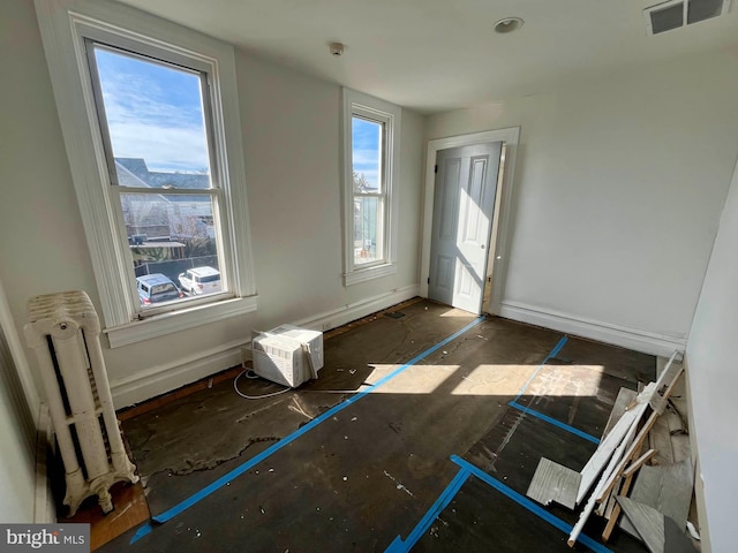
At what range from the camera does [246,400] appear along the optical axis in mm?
2236

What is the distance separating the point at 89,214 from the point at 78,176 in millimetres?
220

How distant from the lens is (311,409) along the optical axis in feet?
7.04

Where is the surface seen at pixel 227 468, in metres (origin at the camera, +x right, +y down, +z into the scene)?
(-0.80, 1.08, 1.67)

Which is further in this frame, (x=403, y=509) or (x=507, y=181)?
(x=507, y=181)

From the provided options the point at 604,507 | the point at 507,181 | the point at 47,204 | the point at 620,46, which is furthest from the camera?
the point at 507,181

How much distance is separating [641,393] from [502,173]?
254 cm

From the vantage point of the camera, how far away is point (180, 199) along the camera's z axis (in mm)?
2221

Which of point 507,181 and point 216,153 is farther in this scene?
point 507,181

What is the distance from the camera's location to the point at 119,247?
6.46 ft

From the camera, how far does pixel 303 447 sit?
1817mm

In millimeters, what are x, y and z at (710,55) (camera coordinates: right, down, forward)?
(2679, -1730, 2330)

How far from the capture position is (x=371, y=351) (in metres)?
2.97

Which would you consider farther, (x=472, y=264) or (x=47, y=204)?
(x=472, y=264)

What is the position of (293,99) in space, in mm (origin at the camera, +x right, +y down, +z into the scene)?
(-678, -1588, 2668)

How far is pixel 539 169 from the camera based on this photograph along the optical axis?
3312 mm

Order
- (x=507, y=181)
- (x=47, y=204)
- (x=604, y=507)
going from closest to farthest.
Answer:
(x=604, y=507) < (x=47, y=204) < (x=507, y=181)

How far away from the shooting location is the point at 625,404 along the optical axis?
84.7 inches

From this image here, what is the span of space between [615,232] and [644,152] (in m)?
0.73

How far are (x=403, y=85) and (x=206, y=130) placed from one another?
6.28 feet

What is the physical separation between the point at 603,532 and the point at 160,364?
2803mm

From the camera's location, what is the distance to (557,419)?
80.6 inches

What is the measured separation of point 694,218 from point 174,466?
428cm
